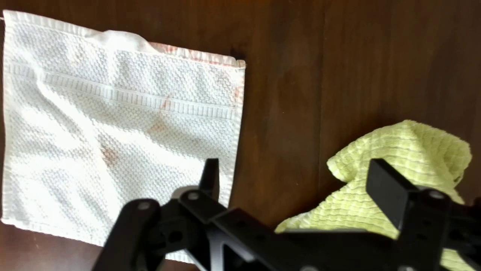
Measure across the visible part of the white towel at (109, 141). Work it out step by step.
Real size ≈ 28.2 cm
Endpoints: (90, 243), (130, 32)
Size in pixels = √((130 - 90)² + (243 - 32)²) = 215 px
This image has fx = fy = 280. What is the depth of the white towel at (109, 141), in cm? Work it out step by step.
Distance from the camera = focal length × real size / size in pixels = 280 × 28.2 / 215 = 36.7 cm
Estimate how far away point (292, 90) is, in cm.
32.4
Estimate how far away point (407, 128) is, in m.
0.265
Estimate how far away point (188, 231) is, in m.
0.115
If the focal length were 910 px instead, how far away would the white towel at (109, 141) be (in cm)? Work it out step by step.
Distance from the camera = focal length × real size / size in pixels = 910 × 28.2 / 215 = 119.4 cm
